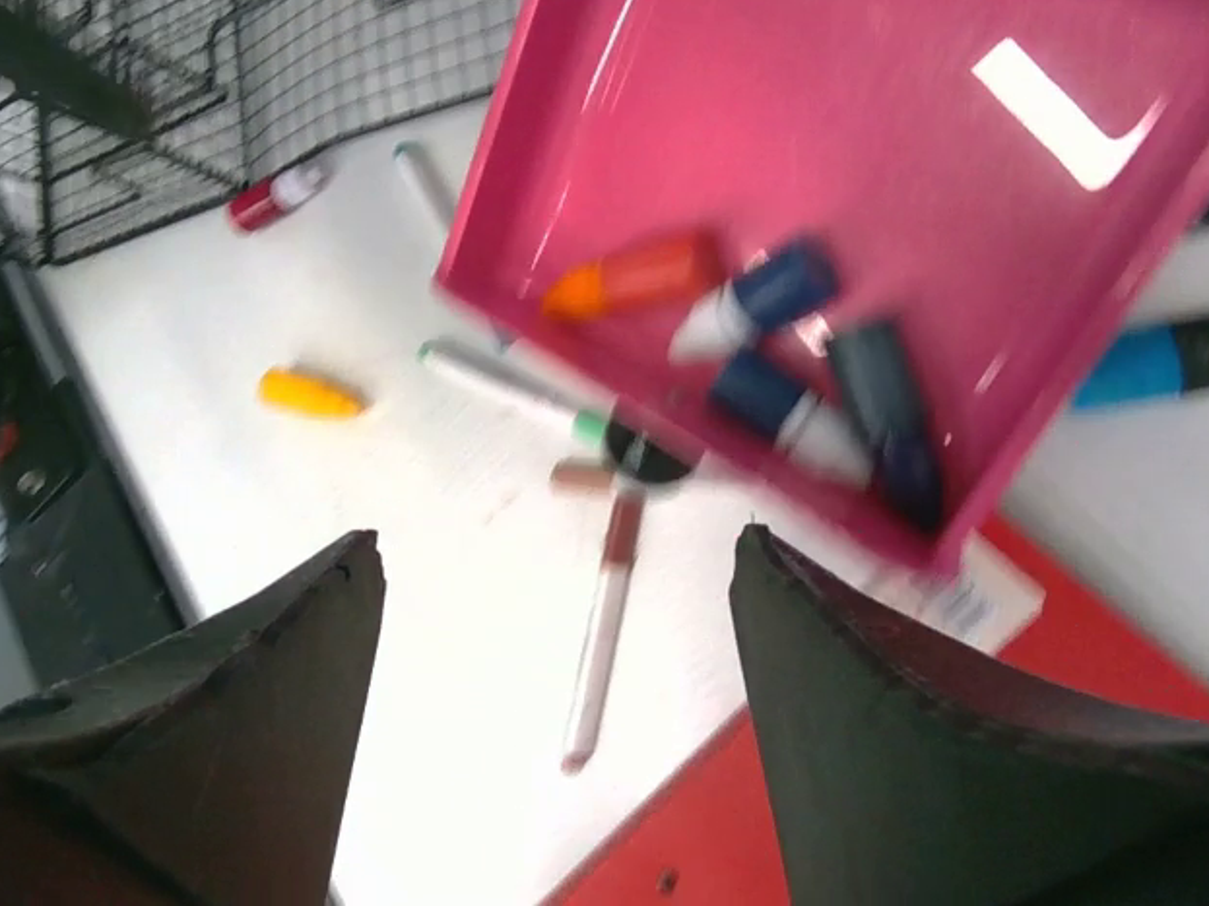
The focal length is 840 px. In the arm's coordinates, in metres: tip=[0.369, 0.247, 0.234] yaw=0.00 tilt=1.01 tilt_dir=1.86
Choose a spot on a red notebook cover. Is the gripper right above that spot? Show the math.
Red notebook cover: at (691, 856)
Where the gripper would land: (781, 523)
Offset right in the image ≈ -0.035 m
Offset up in the image ≈ -0.134 m
Image right, in the arm's axes = (cos(yaw), sin(yaw)) = (cos(0.00), sin(0.00)) = (1.000, 0.000)
Image up, in the arm's axes = (-sin(yaw), cos(yaw)) = (0.000, 1.000)
Move = offset right × image right + offset up × image up = -0.035 × (1.000, 0.000) + (-0.134) × (0.000, 1.000) = (-0.035, -0.134) m
New position = tip + move = (0.369, 0.247) + (-0.035, -0.134) = (0.334, 0.113) m
Distance to move = √((-0.035)² + (-0.134)²) = 0.138 m
Lined up (within 0.02 m)? 0.138 ≥ 0.02, so no
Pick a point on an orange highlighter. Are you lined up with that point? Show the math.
Orange highlighter: at (668, 270)
Where the gripper would land: (781, 523)
Offset right in the image ≈ -0.007 m
Offset up in the image ≈ 0.073 m
Image right, in the arm's axes = (cos(yaw), sin(yaw)) = (cos(0.00), sin(0.00)) = (1.000, 0.000)
Image up, in the arm's axes = (-sin(yaw), cos(yaw)) = (0.000, 1.000)
Move = offset right × image right + offset up × image up = -0.007 × (1.000, 0.000) + 0.073 × (0.000, 1.000) = (-0.007, 0.073) m
New position = tip + move = (0.369, 0.247) + (-0.007, 0.073) = (0.362, 0.320) m
Distance to move = √((-0.007)² + 0.073²) = 0.073 m
Lined up (within 0.02 m)? 0.073 ≥ 0.02, so no
